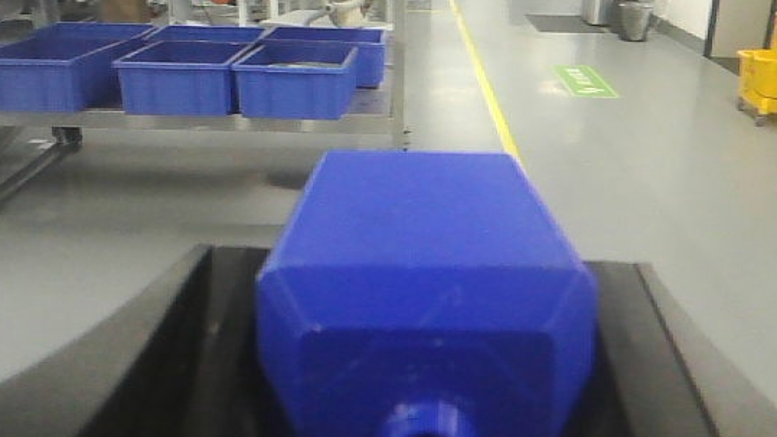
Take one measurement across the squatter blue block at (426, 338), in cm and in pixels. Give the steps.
Real span ≈ 4.0 cm
Edges: (256, 336), (595, 341)
Apparent span = √((595 - 256)² + (341 - 336)²) = 339 px
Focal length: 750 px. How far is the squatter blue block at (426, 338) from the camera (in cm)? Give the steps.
Depth = focal length × real span / apparent span = 750 × 4.0 / 339 = 8.8 cm
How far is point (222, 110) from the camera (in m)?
2.220
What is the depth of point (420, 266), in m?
0.088
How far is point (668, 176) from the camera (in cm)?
288.9
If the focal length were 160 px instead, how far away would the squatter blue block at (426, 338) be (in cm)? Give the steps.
Depth = focal length × real span / apparent span = 160 × 4.0 / 339 = 1.9 cm
